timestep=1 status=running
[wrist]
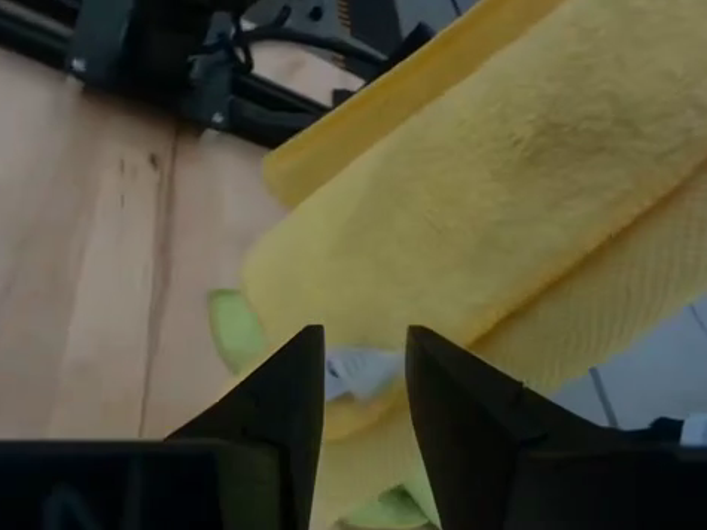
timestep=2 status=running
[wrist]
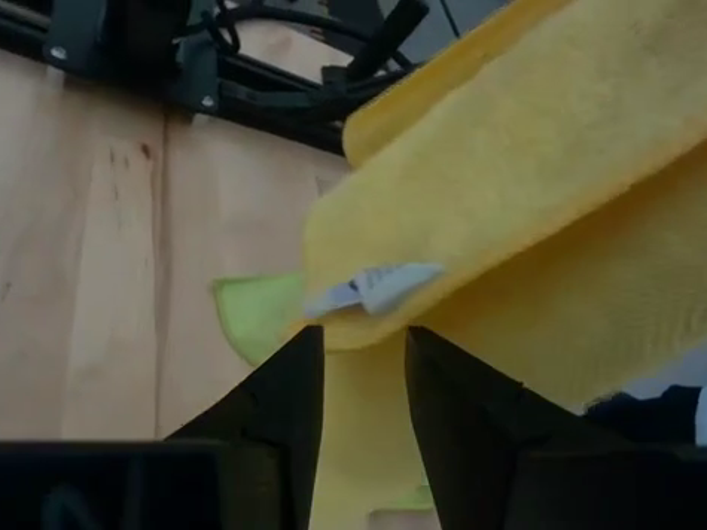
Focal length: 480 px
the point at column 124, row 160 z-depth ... 33.7 cm
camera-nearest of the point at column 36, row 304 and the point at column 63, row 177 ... The point at column 36, row 304
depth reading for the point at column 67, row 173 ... 30.6 cm
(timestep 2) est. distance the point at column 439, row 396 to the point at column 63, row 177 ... 30.8 cm
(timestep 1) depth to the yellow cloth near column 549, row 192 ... 13.1 cm
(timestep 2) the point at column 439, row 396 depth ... 8.6 cm
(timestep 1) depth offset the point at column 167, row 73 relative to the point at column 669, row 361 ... -251.0 cm
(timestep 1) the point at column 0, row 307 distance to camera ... 25.5 cm
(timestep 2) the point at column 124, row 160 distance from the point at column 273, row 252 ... 12.6 cm
